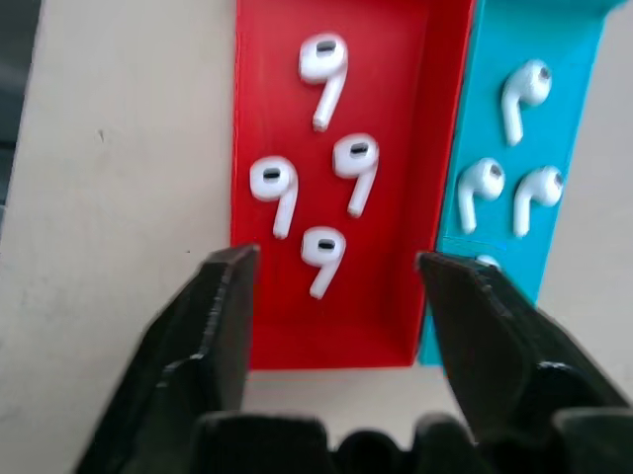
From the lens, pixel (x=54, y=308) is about 15.9 cm away.
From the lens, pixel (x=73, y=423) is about 17.2 cm away.
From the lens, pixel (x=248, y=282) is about 9.3 cm away.
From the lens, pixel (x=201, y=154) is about 15.0 cm away.
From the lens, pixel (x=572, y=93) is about 15.8 cm away.
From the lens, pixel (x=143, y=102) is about 14.3 cm away.
